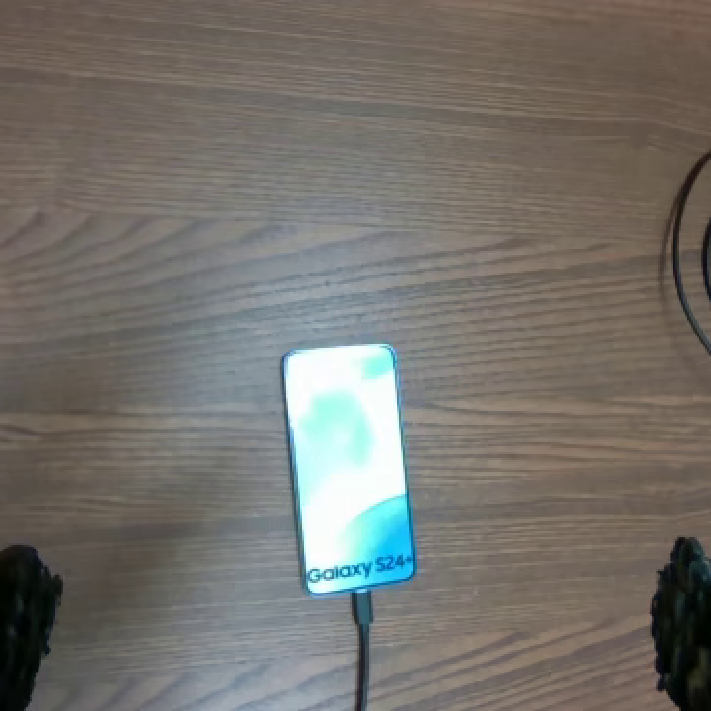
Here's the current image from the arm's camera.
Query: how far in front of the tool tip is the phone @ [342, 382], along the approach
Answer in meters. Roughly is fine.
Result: 0.30 m
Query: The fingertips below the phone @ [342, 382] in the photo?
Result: yes
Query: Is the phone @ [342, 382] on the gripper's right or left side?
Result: left
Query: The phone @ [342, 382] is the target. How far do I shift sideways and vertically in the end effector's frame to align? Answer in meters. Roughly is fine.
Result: left: 0.01 m; down: 0.13 m
